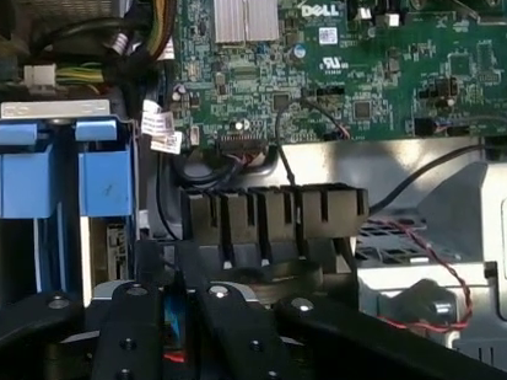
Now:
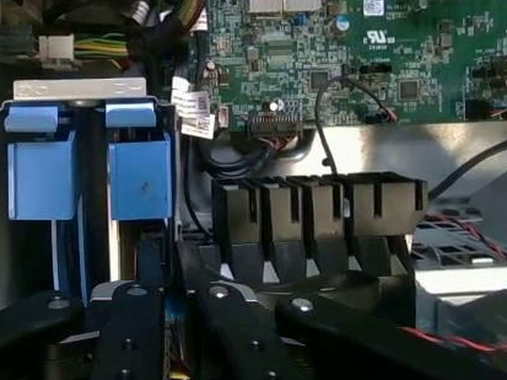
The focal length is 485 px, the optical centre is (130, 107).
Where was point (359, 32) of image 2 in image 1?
[315, 59]
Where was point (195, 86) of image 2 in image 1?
[164, 108]
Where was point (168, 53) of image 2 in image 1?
[145, 79]
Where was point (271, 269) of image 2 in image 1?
[230, 269]
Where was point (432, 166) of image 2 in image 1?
[388, 179]
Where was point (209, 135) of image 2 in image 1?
[176, 151]
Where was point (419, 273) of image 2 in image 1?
[361, 271]
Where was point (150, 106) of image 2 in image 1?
[113, 123]
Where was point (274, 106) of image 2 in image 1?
[239, 125]
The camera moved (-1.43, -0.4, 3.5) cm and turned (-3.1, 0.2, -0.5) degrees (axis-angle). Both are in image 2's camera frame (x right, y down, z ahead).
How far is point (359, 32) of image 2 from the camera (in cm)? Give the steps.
Same point in image 1: (315, 59)
Lens distortion: small
Without the rotation = (315, 59) rotated by (3.1, -0.2, 0.5) degrees = (315, 34)
Disparity in x = 315 − 359 = -44 px
Pixels from centre = 315 − 130 = 185 px
Depth = (focal length × move right − pixels from centre × move ahead) ÷ disparity = (485 × (-1.43) − 185 × 3.5) ÷ (-44) = (-693.55 − 647.5) ÷ (-44) = -1341.05 ÷ (-44) = 30.5 cm
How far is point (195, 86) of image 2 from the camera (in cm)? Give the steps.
Same point in image 1: (164, 108)
Lens distortion: small
Without the rotation = (164, 108) rotated by (3.1, -0.2, 0.5) degrees = (162, 82)
Disparity in x = 162 − 195 = -33 px
Pixels from centre = 162 − 130 = 32 px
Depth = (focal length × move right − pixels from centre × move ahead) ÷ disparity = (485 × (-1.43) − 32 × 3.5) ÷ (-33) = (-693.55 − 112) ÷ (-33) = -805.55 ÷ (-33) = 24.4 cm
